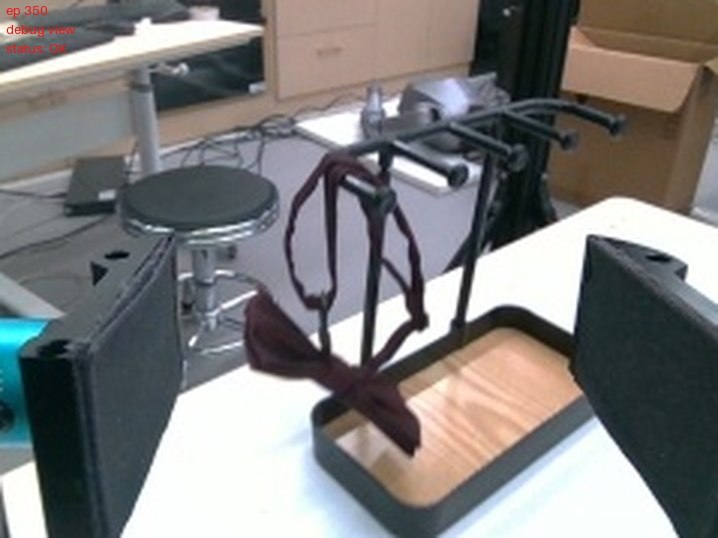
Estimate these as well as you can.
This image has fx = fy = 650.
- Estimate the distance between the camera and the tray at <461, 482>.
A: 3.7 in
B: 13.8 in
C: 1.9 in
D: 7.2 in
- B
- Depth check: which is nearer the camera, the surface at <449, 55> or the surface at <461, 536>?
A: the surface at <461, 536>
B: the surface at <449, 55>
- A
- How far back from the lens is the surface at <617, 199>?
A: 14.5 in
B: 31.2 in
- B
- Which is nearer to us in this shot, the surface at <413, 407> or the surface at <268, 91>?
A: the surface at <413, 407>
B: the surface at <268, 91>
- A
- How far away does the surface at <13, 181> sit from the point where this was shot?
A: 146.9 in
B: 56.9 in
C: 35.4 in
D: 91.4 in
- D
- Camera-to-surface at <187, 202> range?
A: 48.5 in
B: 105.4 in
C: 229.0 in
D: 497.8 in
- A
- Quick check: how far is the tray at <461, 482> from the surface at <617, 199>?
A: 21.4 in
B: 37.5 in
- A
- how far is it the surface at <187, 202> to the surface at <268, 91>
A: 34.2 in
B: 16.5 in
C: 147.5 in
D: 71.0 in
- D
